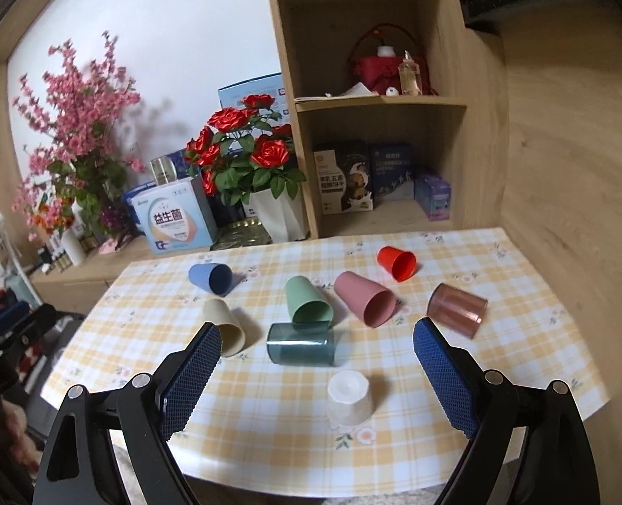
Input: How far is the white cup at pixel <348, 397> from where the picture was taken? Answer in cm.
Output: 26.4 cm
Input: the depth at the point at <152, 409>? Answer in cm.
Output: 6.3 cm
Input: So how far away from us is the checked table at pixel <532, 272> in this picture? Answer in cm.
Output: 44.4 cm
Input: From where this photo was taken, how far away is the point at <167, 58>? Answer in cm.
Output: 71.9 cm
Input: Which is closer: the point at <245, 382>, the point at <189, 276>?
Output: the point at <245, 382>
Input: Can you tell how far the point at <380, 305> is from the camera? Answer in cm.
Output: 44.4 cm
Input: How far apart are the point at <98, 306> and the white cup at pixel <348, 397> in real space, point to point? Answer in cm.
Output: 76.1 cm
